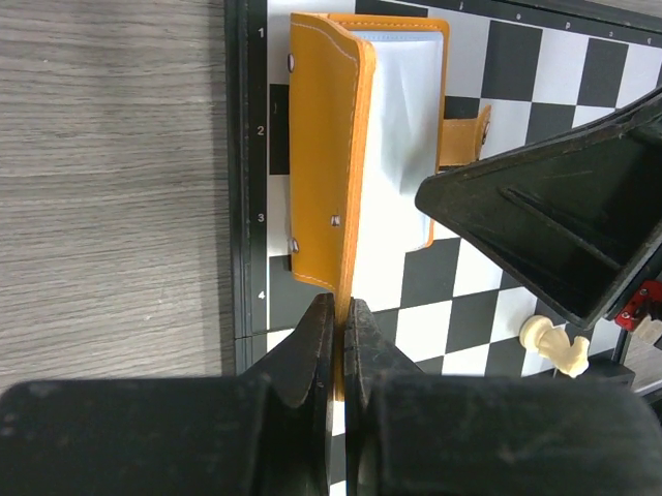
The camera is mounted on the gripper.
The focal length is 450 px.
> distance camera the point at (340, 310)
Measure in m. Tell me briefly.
Estimated at 0.117 m.
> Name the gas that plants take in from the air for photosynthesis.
Carbon dioxide
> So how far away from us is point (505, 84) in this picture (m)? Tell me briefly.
Around 0.220 m.
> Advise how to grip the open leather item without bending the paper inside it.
Pinch only the leather cover gently.
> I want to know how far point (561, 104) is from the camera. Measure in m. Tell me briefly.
About 0.240 m.
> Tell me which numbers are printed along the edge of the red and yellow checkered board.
The board is black and white; 1, 2, 3 and 4 are visible.
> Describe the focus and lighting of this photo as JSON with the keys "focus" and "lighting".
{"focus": "mostly sharp", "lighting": "adequate"}
